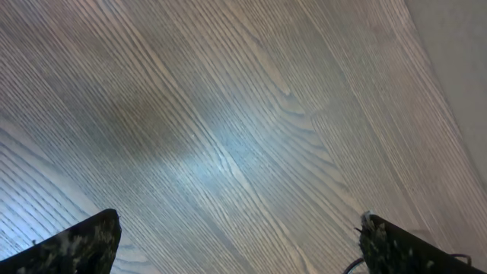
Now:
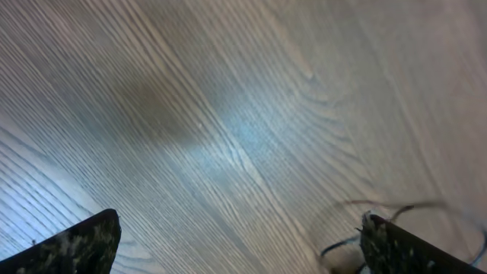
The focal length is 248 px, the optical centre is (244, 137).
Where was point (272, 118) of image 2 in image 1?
[256, 129]
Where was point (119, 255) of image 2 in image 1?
[117, 258]
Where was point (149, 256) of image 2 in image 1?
[145, 259]
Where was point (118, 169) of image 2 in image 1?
[119, 176]
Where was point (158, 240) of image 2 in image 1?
[154, 243]
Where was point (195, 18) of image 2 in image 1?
[189, 45]
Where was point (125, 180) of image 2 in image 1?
[125, 187]
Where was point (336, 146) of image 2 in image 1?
[313, 153]
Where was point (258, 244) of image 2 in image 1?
[247, 246]
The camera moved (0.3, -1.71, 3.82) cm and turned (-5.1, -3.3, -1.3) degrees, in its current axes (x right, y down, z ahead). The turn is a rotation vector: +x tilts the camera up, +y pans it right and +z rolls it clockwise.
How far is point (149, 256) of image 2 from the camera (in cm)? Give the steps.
Match in image 1: (145, 259)
Lens distortion: small
Without the rotation = (145, 259) rotated by (5.1, 3.3, 1.3) degrees = (162, 229)
Disparity in y = 229 - 256 = -27 px
Pixels from centre = 229 - 137 = 92 px
Depth = (focal length * move down - pixels from centre * move ahead) / disparity = (248 * (-1.71) - 92 * 3.82) / (-27) = (-424.08 - 351.44) / (-27) = -775.52 / (-27) = 28.7 cm
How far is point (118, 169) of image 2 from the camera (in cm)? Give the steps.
Match in image 1: (119, 176)
Lens distortion: small
Without the rotation = (119, 176) rotated by (5.1, 3.3, 1.3) degrees = (137, 150)
Disparity in x = 137 - 118 = 19 px
Pixels from centre = 137 - 244 = -107 px
Depth = (focal length * move right - pixels from centre * move ahead) / disparity = (248 * 0.3 - (-107) * 3.82) / 19 = (74.4 - (-408.74)) / 19 = 483.14 / 19 = 25.4 cm
